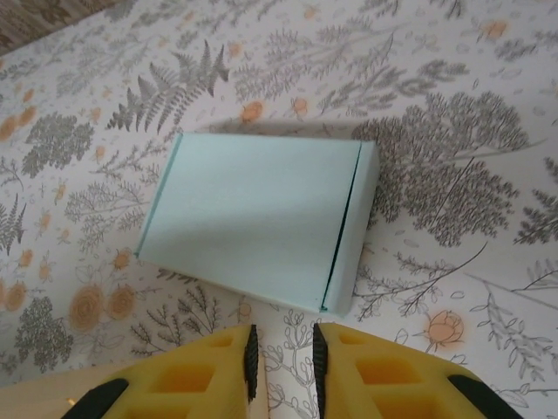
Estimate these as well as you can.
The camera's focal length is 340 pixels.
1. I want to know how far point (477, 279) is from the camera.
around 19.3 centimetres
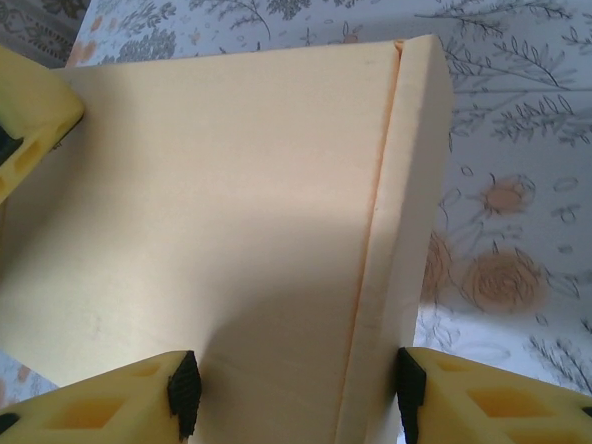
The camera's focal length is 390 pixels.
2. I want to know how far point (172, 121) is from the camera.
around 10.4 centimetres
